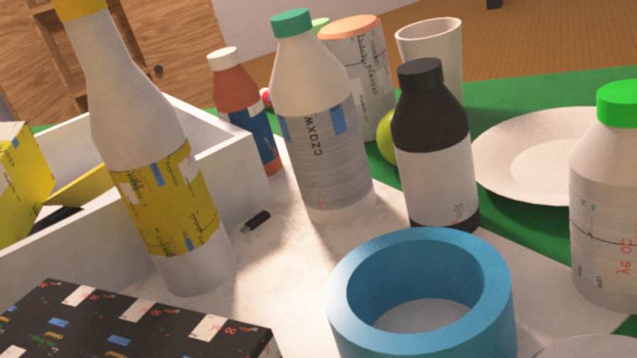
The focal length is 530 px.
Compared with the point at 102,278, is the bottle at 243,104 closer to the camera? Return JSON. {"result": false}
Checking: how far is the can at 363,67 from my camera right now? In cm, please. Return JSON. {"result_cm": 52.7}
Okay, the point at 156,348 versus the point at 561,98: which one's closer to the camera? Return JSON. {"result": "point at 156,348"}
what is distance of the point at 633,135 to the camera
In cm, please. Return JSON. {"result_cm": 25.9}
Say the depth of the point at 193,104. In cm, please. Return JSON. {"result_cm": 177.7}
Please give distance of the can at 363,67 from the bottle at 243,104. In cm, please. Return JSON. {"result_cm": 12.4}
